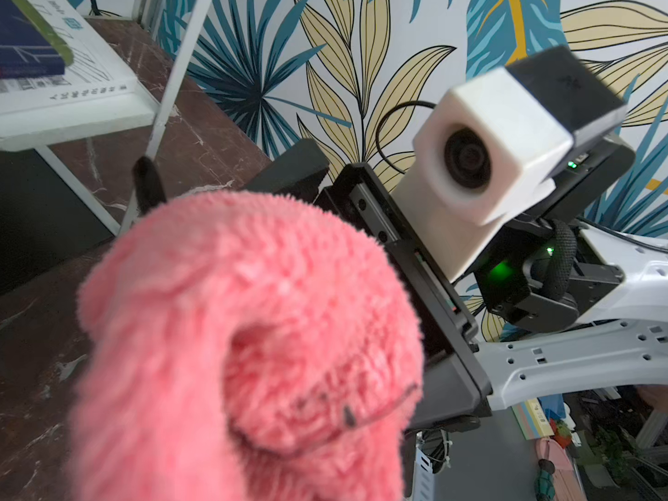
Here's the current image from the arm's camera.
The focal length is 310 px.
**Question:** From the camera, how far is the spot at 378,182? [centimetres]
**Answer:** 16.1 cm

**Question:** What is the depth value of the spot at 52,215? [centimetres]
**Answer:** 30.0 cm

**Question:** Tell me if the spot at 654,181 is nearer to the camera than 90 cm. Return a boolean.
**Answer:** true

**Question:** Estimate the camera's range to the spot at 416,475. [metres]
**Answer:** 0.438 m

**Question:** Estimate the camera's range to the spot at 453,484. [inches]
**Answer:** 18.7 in

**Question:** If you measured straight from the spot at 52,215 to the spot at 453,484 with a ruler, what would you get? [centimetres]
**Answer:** 61.6 cm

